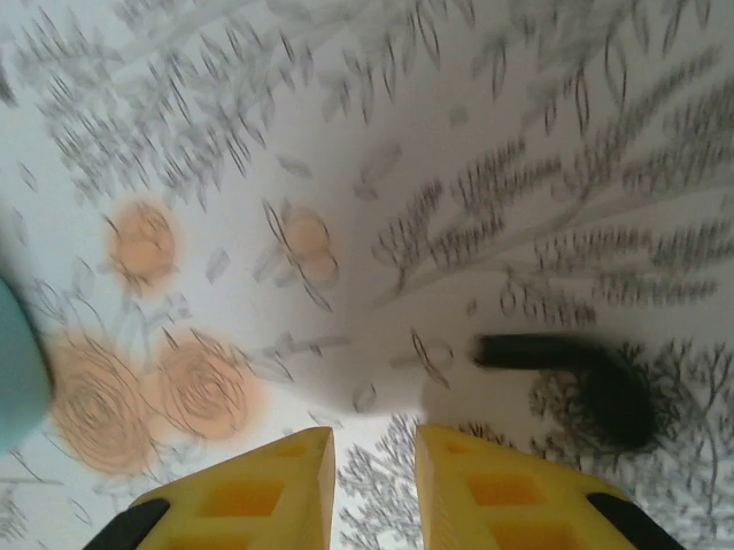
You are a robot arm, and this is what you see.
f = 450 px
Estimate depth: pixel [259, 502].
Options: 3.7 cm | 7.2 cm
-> 7.2 cm
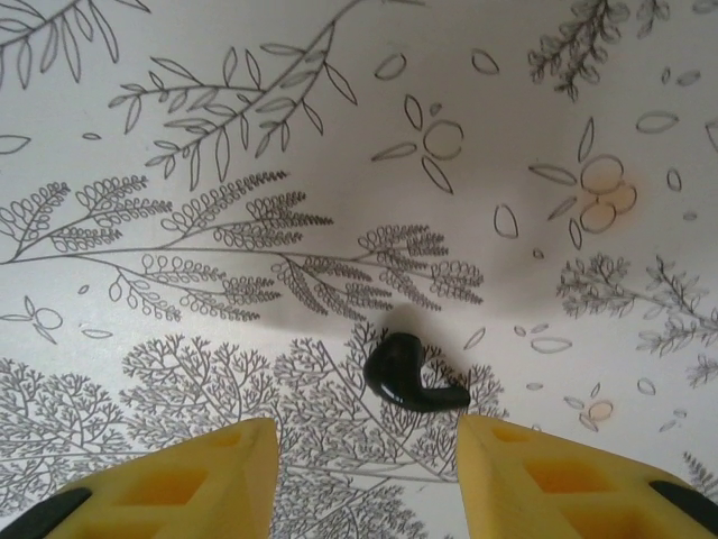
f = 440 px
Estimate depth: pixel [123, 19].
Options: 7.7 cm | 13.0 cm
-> 7.7 cm
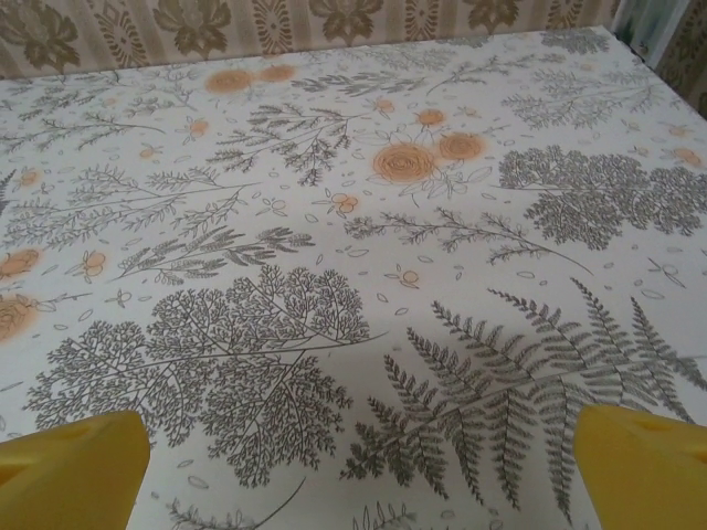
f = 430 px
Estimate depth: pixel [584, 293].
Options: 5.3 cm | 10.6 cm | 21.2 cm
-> 21.2 cm
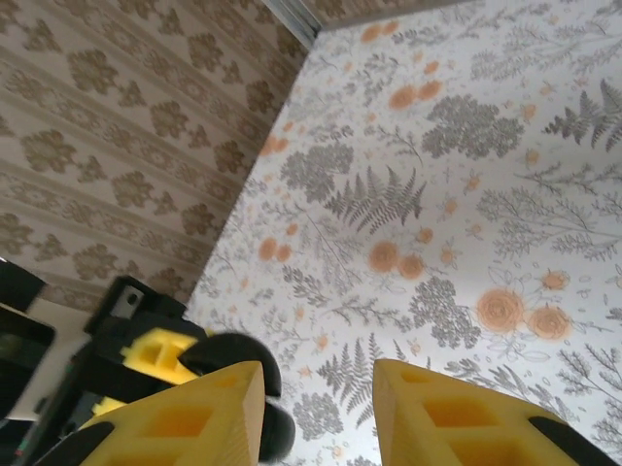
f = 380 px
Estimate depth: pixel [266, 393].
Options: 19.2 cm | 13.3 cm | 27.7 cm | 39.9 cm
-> 13.3 cm
